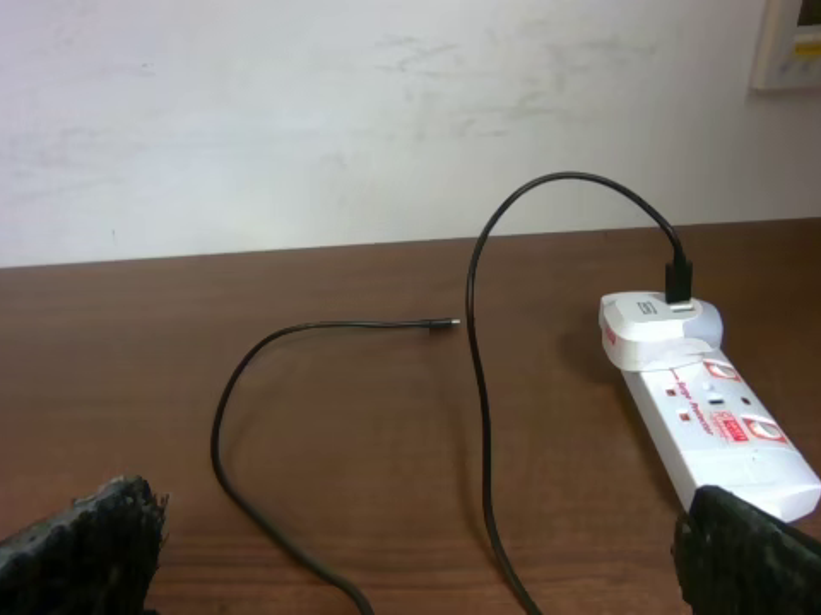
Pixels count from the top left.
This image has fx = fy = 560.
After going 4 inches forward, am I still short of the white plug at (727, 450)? Yes
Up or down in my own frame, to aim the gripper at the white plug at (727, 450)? down
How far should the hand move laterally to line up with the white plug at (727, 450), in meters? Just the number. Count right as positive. 0.158
